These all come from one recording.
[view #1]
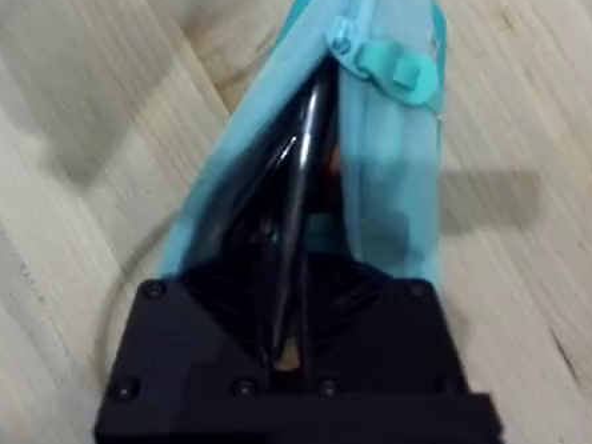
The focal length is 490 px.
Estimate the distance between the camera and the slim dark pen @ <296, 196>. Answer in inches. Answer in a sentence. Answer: The camera sees the slim dark pen @ <296, 196> at a depth of 7.0in.
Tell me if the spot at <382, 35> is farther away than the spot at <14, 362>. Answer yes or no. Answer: no
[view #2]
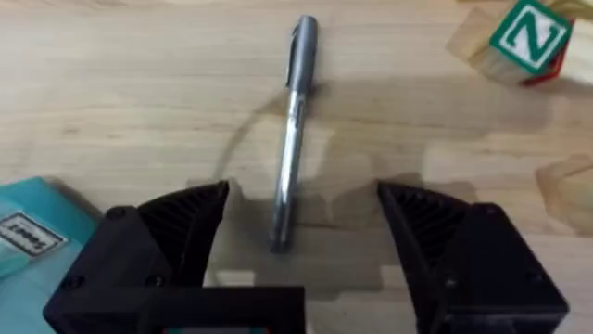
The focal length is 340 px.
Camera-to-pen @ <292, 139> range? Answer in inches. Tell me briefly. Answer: The camera sees the pen @ <292, 139> at a depth of 8.1in.
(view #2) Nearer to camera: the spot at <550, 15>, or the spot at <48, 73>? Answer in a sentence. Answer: In the depth comparison of the spot at <550, 15> and the spot at <48, 73>, the closer one is the spot at <550, 15>.
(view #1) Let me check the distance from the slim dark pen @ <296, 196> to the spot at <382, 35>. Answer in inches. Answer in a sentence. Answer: A string stretched from the slim dark pen @ <296, 196> to the spot at <382, 35> would measure 2.5in.
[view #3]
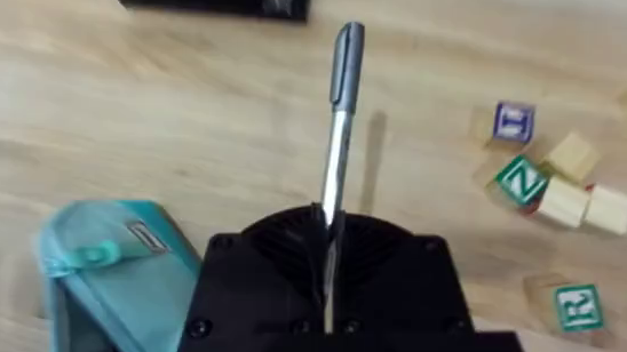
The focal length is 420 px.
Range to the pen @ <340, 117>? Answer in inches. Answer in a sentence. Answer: Relative to the camera, the pen @ <340, 117> sits at a depth of 7.3in.
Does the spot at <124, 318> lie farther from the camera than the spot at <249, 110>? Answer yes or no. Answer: no
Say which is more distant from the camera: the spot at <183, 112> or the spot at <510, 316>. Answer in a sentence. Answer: Of the pair the spot at <183, 112> and the spot at <510, 316>, the one farther out is the spot at <183, 112>.
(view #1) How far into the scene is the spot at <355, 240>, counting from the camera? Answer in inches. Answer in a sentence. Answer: The distance from the camera to the spot at <355, 240> is 7.7in.
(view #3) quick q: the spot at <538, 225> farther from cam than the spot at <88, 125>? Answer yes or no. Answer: no
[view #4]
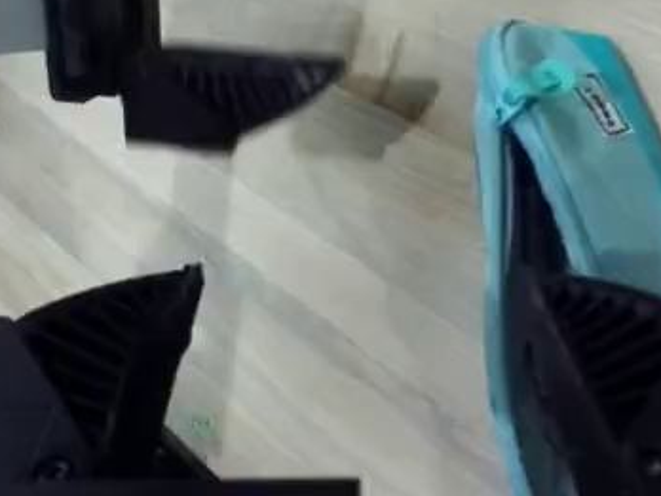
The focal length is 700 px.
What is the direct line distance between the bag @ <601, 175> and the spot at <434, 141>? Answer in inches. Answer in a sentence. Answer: The 3D distance between the bag @ <601, 175> and the spot at <434, 141> comes to 5.4in.
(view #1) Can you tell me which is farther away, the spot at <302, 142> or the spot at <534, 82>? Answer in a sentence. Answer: Ranking the spot at <302, 142> and the spot at <534, 82> by depth, the farther comes out as the spot at <534, 82>.
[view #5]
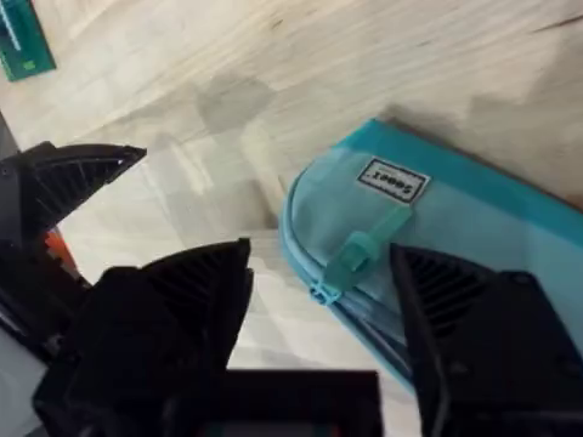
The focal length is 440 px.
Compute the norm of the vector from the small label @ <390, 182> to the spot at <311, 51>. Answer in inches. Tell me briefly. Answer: Straight-line distance, the small label @ <390, 182> to the spot at <311, 51>: 4.3in.
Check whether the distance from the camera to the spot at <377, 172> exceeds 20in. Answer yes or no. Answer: no
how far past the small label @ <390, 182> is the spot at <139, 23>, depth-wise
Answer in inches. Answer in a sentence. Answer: The extra depth of the spot at <139, 23> over the small label @ <390, 182> is 6.5in.
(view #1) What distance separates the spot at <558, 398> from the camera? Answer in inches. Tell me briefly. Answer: The depth of the spot at <558, 398> is 10.2in.
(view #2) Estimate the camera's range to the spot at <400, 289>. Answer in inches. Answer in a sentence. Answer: The distance between the lens and the spot at <400, 289> is 8.1in.
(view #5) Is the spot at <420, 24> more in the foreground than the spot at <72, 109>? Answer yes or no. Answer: yes
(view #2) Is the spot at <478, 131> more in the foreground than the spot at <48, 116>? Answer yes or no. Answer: yes
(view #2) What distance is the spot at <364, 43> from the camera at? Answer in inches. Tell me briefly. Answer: The spot at <364, 43> sits 8.1in from the camera.
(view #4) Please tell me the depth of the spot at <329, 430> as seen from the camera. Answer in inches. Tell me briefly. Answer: Measured from the camera, the spot at <329, 430> is 17.7in away.
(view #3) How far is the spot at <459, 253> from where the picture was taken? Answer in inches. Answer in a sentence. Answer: The distance between the lens and the spot at <459, 253> is 13.0in.
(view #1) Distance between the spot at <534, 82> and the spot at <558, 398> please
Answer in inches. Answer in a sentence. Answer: The distance separating the spot at <534, 82> and the spot at <558, 398> is roughly 6.5in.
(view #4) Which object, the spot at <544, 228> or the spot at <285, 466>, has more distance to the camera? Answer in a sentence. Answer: Between the spot at <544, 228> and the spot at <285, 466>, the greater distance from the camera belongs to the spot at <285, 466>.
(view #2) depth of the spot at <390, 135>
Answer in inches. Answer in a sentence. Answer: The distance from the camera to the spot at <390, 135> is 8.1in.
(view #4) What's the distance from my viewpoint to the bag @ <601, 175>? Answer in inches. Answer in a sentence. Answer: From where the picture was taken, the bag @ <601, 175> is about 10.8in away.
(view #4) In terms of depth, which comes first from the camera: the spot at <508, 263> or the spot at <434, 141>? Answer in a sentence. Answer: Comparing how far the spot at <508, 263> and the spot at <434, 141> are from the camera, the nearer is the spot at <508, 263>.
